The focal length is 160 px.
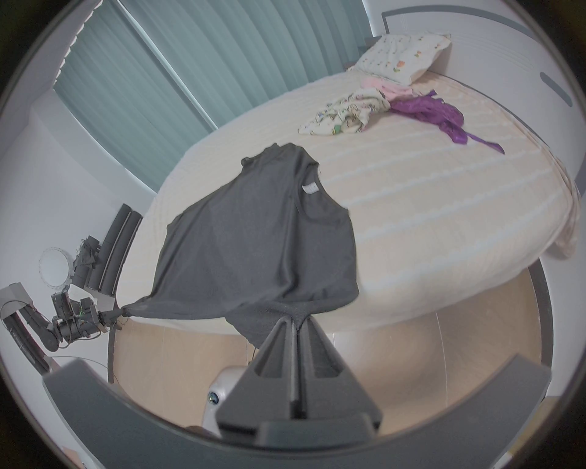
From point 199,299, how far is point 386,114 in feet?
2.439

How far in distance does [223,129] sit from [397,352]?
170.0 cm

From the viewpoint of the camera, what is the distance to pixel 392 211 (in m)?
0.243

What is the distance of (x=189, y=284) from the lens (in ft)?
1.107

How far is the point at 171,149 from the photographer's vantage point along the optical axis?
1517 millimetres

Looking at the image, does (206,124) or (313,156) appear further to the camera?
(206,124)

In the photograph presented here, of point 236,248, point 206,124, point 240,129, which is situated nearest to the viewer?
point 236,248

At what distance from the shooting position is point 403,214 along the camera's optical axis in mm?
232

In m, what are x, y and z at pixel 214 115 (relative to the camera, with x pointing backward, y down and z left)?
(-1.293, -1.235, 0.813)

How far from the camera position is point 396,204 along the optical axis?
0.245m

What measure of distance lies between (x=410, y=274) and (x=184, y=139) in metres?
2.237

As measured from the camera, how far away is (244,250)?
1.051 feet

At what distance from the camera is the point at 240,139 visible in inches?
27.82

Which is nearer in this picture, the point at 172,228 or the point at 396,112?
the point at 396,112

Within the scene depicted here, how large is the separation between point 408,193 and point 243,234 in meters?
0.345

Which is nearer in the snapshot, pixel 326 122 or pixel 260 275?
pixel 260 275

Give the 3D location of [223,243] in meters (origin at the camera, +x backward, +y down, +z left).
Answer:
(-0.352, 0.020, 0.161)

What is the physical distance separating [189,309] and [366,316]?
1.198 ft

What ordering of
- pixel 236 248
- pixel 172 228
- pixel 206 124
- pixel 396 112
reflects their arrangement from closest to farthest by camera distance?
pixel 236 248 → pixel 396 112 → pixel 172 228 → pixel 206 124

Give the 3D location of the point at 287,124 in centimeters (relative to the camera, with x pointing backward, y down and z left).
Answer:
(-58.9, -46.7, 2.3)

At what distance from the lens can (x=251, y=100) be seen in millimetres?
1231

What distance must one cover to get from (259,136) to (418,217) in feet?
2.215

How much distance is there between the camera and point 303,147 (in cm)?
41.3
